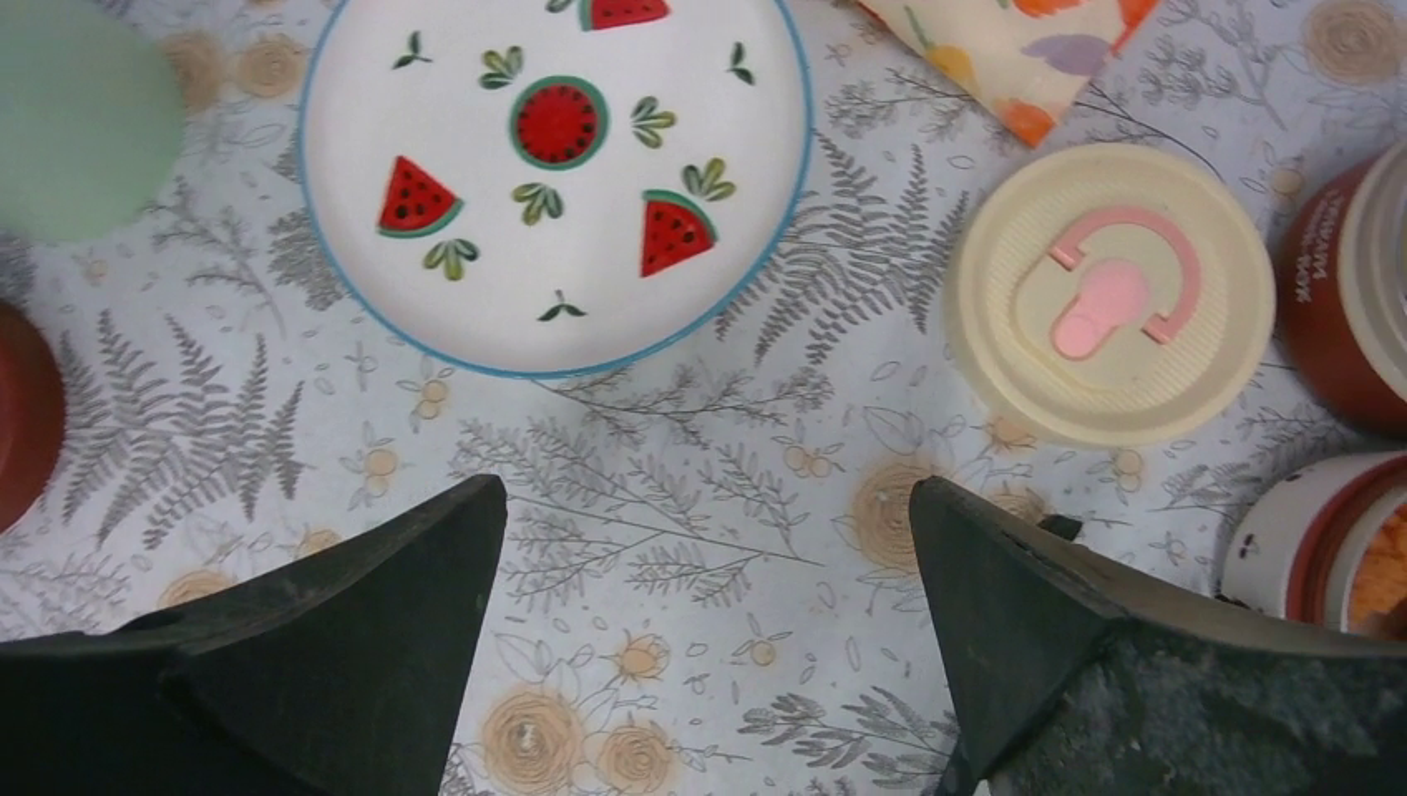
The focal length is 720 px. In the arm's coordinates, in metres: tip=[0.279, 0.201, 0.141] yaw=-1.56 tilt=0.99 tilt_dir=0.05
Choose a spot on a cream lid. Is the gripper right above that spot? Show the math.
Cream lid: at (1110, 282)
Going straight down, the gripper lands at: (733, 490)
Gap right in the picture ≈ 0.143 m
Gap up in the picture ≈ 0.074 m
Picture right, in the arm's axes = (cos(yaw), sin(yaw)) = (cos(-1.56), sin(-1.56)) = (0.011, -1.000)
Picture up, in the arm's axes = (-sin(yaw), cos(yaw)) = (1.000, 0.011)
Move = gap right * picture right + gap up * picture up = 0.143 * (0.011, -1.000) + 0.074 * (1.000, 0.011) = (0.076, -0.142) m
New position = tip + move = (0.279, 0.201) + (0.076, -0.142) = (0.355, 0.059) m
Distance to move = sqrt(0.076^2 + (-0.142)^2) = 0.161 m
Lined up (within 0.02 m)? 0.161 >= 0.02, so no
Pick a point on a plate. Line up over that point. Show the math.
Plate: at (555, 145)
Going straight down, the gripper lands at: (733, 490)
Gap right in the picture ≈ -0.070 m
Gap up in the picture ≈ 0.141 m
Picture right, in the arm's axes = (cos(yaw), sin(yaw)) = (cos(-1.56), sin(-1.56)) = (0.011, -1.000)
Picture up, in the arm's axes = (-sin(yaw), cos(yaw)) = (1.000, 0.011)
Move = gap right * picture right + gap up * picture up = -0.070 * (0.011, -1.000) + 0.141 * (1.000, 0.011) = (0.140, 0.072) m
New position = tip + move = (0.279, 0.201) + (0.140, 0.072) = (0.419, 0.273) m
Distance to move = sqrt(0.140^2 + 0.072^2) = 0.157 m
Already lined up (within 0.02 m)? 0.157 >= 0.02, so no
